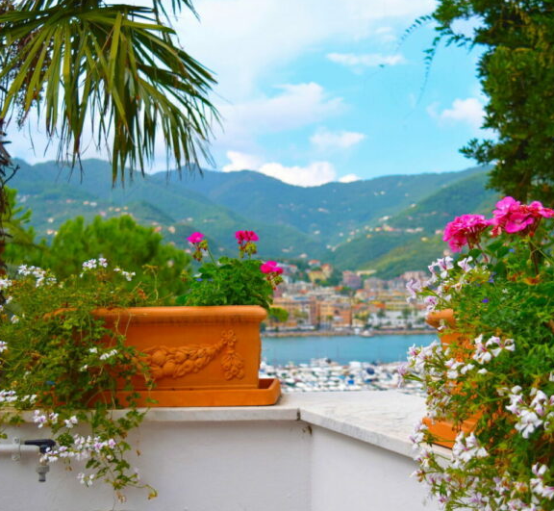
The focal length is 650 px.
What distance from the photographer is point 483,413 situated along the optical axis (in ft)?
4.05

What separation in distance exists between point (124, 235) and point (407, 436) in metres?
13.6

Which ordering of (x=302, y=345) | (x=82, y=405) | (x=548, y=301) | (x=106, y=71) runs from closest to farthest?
(x=548, y=301) < (x=82, y=405) < (x=106, y=71) < (x=302, y=345)

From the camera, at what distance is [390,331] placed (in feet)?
61.0

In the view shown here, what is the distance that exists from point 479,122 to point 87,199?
28732 millimetres

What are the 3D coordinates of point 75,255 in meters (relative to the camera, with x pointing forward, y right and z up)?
(13.89, -4.31, 0.00)

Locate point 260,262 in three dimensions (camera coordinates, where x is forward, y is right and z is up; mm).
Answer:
(2338, -61, -24)

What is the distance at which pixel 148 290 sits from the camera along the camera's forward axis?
2.57m

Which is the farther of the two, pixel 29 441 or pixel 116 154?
pixel 116 154

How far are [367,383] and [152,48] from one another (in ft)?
65.3

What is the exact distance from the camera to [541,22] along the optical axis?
393cm

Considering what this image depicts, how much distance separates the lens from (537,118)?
396 cm

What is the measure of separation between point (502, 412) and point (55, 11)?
8.53ft

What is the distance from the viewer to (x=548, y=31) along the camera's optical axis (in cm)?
390

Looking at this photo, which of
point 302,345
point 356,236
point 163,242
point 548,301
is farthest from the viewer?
point 356,236

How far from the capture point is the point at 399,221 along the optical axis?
3211cm

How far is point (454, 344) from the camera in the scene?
1295 mm

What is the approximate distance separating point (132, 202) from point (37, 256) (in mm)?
14394

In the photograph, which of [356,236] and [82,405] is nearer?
[82,405]

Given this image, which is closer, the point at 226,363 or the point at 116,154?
the point at 226,363

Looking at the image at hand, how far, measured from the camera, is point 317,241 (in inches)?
1316

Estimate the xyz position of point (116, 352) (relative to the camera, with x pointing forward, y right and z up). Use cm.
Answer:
(202, -50, -30)

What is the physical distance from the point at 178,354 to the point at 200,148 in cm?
135
